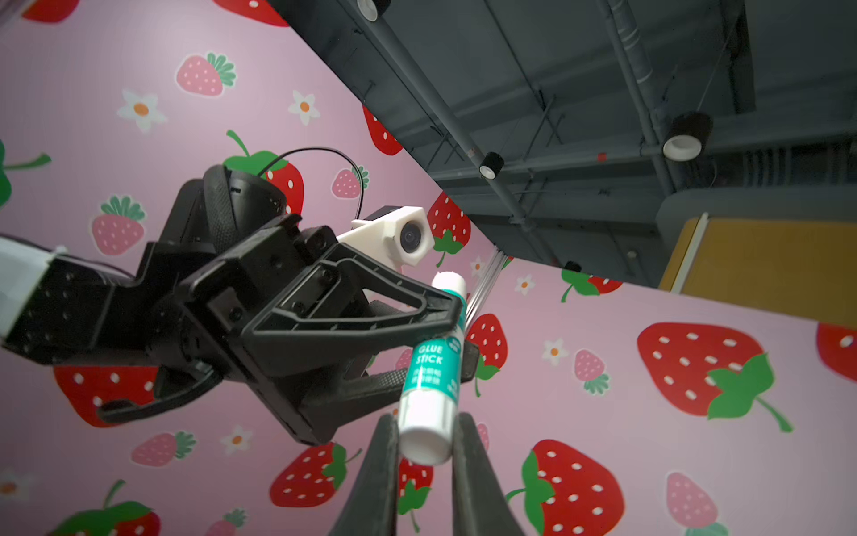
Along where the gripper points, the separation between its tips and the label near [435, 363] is 0.6 inches.
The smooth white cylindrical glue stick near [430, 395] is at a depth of 3.7 inches.
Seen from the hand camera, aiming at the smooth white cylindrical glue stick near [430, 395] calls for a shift up.
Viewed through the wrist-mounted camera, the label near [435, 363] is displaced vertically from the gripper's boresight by 0.5 inches up.
